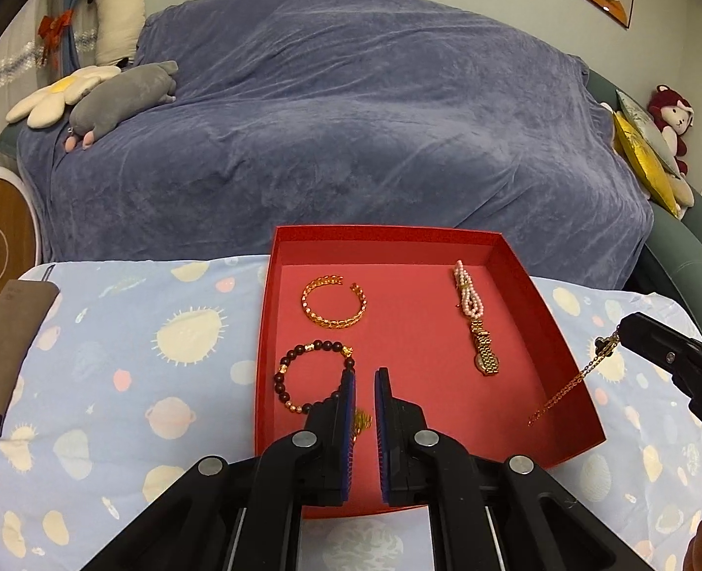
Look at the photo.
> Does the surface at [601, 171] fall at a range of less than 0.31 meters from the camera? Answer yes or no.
No
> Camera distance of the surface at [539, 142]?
78.3 centimeters
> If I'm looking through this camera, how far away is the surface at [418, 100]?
84.0 centimeters
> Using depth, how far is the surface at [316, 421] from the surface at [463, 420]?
17.2 centimeters
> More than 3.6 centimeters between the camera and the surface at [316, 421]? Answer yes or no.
Yes
